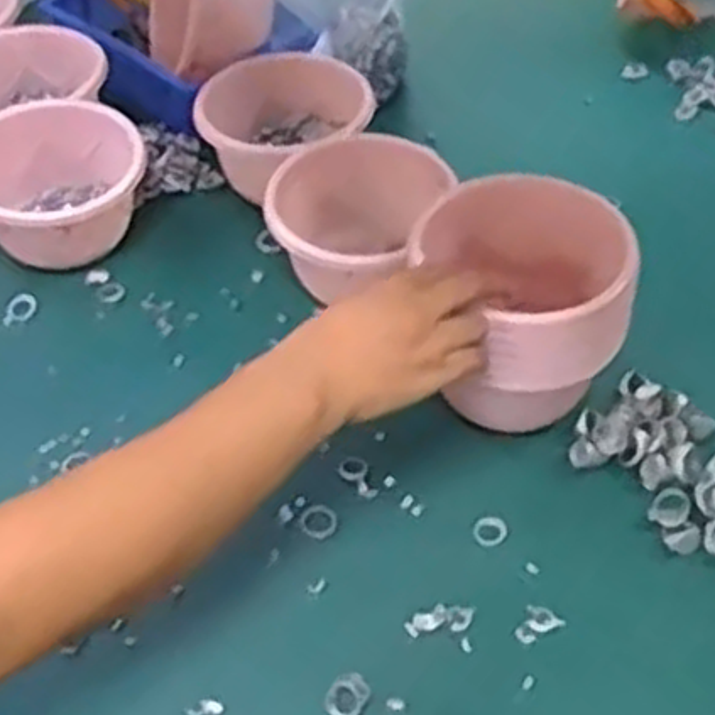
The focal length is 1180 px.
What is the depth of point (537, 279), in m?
0.76
